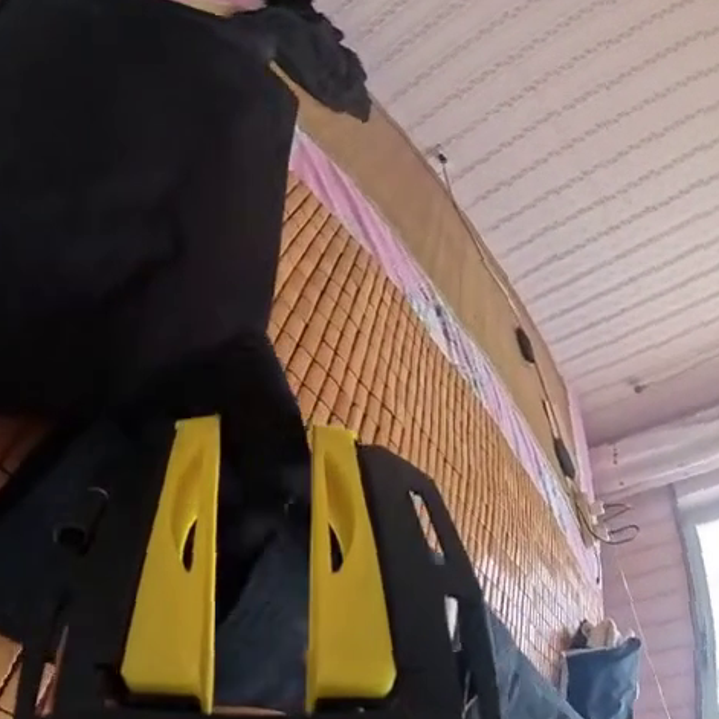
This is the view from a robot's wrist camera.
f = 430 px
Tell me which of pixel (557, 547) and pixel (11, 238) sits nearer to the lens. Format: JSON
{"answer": "pixel (11, 238)"}
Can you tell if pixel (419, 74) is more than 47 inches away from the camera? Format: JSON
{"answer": true}
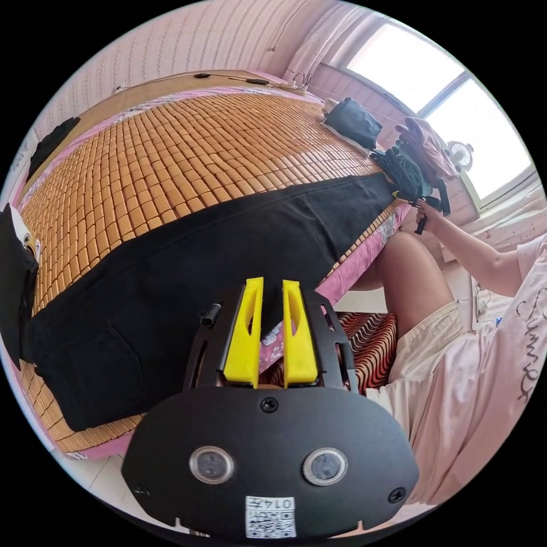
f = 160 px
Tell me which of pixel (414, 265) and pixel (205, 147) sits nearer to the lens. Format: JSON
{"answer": "pixel (205, 147)"}
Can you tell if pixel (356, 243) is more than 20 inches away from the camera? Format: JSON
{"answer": false}
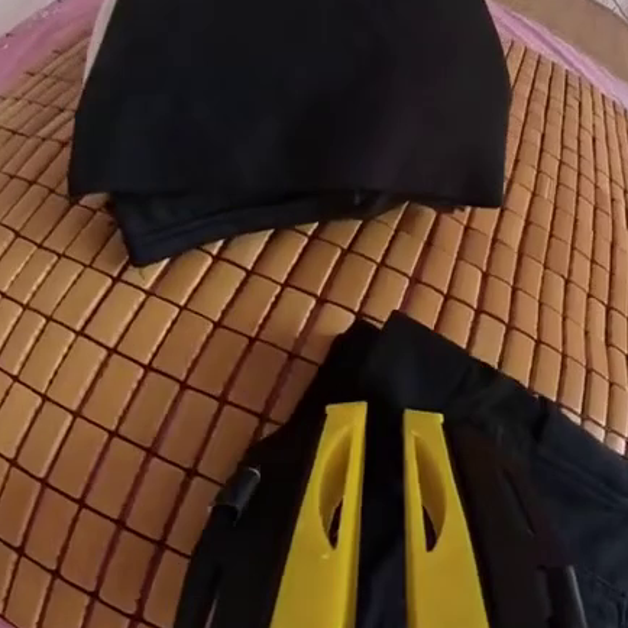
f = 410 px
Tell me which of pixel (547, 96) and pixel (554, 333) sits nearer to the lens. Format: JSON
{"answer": "pixel (554, 333)"}
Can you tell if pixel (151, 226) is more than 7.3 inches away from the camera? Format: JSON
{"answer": true}
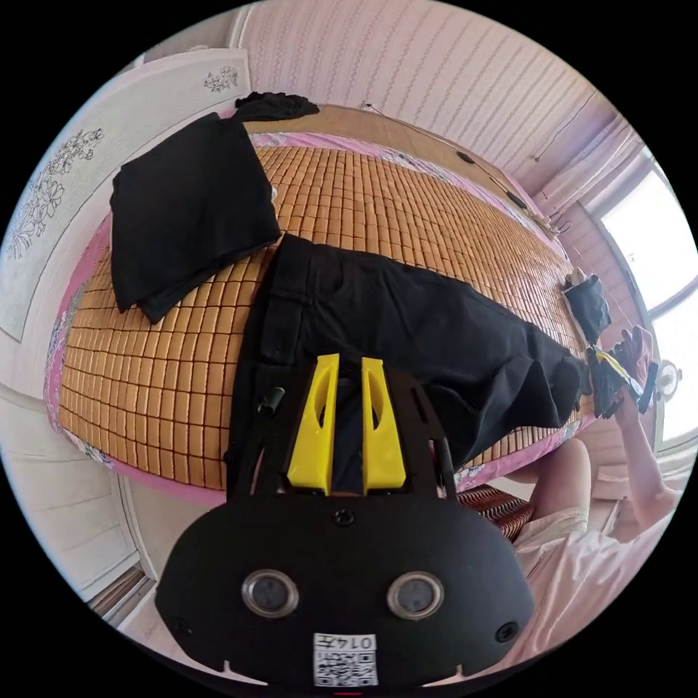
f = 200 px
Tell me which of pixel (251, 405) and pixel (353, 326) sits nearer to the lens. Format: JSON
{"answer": "pixel (251, 405)"}
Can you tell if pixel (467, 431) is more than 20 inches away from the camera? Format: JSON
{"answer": false}
